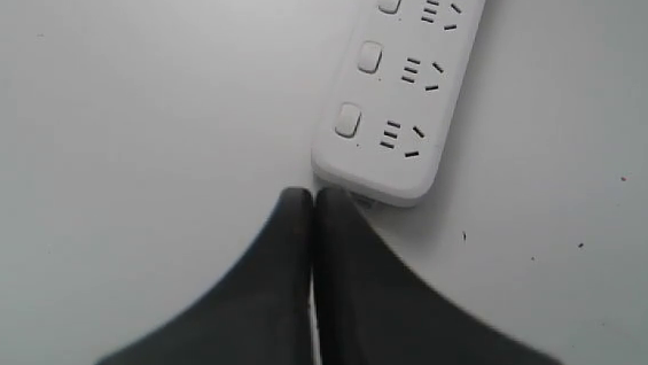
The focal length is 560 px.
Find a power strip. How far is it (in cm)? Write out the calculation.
Pixel: (385, 119)
Endpoints: (363, 4), (473, 39)
Size in pixels = sqrt((473 - 363)^2 + (39 - 4)^2) = 115 px
True size: about 6.8 cm
Distance = focal length * true size / size in pixels = 560 * 6.8 / 115 = 33.1 cm
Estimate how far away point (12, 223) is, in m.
0.336
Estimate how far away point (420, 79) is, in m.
0.327
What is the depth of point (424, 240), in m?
0.323
